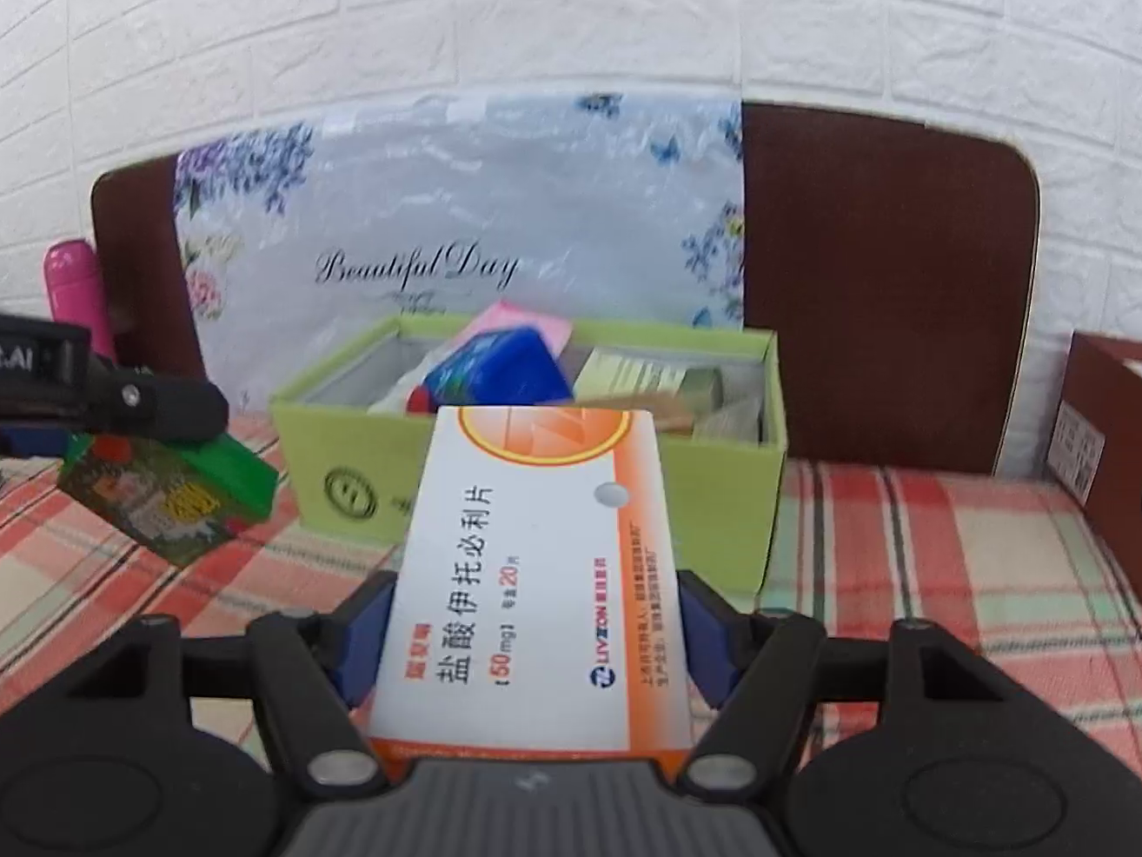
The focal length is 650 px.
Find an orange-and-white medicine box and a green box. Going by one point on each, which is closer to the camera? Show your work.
Orange-and-white medicine box: at (536, 637), depth ≈ 12.2 cm
Green box: at (353, 461), depth ≈ 34.7 cm
Comparison: 12.2 < 34.7
Answer: orange-and-white medicine box
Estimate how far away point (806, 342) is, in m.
0.40
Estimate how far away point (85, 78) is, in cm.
50.7
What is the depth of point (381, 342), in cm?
46.1
